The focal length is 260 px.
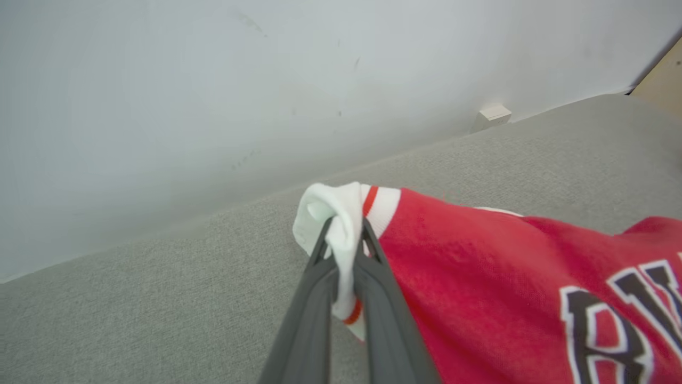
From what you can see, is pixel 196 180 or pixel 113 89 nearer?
pixel 113 89

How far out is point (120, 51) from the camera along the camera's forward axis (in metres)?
0.291

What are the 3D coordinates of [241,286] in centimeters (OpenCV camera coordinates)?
(-7.3, 6.0, 18.7)

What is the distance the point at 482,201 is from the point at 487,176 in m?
0.039

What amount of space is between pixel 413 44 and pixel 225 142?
35.9 cm

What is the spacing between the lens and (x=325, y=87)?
1.424ft

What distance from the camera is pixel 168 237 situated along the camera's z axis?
217mm

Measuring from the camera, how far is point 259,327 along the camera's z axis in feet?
0.554

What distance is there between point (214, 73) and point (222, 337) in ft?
1.110

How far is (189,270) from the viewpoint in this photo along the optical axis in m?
0.196

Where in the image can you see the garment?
(479,278)

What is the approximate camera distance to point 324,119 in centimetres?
48.3

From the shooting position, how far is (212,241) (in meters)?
0.213

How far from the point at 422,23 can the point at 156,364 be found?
1.746ft

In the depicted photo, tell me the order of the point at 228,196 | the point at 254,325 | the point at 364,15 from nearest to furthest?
the point at 254,325, the point at 364,15, the point at 228,196

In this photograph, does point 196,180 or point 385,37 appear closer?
point 385,37

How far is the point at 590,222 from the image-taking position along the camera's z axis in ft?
0.730

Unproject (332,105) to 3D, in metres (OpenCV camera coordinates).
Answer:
(-0.016, -0.177, 0.466)
